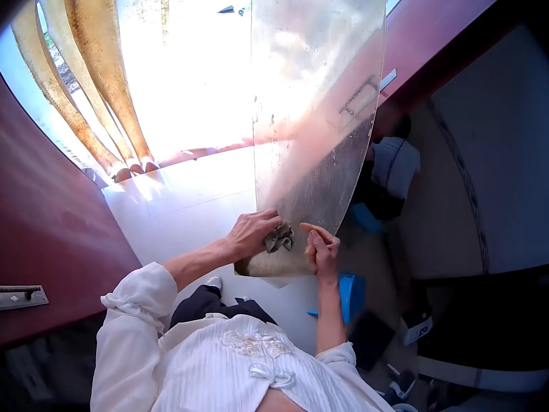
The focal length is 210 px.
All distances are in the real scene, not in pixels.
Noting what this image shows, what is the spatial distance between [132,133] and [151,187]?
510mm

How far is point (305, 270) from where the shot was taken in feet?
1.489

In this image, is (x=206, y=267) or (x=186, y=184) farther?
(x=186, y=184)

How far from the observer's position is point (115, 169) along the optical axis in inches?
48.74

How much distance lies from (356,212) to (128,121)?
5.108 ft

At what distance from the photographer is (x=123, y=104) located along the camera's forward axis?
30.67 inches

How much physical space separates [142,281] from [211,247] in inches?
6.01

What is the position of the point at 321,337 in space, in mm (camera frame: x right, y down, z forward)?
(104, 280, 383)

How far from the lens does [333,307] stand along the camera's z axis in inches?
15.94

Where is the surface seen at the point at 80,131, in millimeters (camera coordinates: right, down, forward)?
(-1046, -430, 731)

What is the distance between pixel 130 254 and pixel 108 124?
75.3cm

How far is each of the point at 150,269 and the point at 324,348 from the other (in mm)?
374

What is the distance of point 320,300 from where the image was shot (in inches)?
16.58

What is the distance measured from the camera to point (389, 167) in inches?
50.34

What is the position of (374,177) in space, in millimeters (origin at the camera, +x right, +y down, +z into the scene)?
(689, -205, 1338)

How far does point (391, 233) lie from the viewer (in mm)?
1542

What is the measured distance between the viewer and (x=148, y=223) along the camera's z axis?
50.21 inches

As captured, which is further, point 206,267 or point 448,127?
point 448,127

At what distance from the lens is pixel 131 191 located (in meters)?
1.407

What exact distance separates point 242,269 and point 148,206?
113.7cm
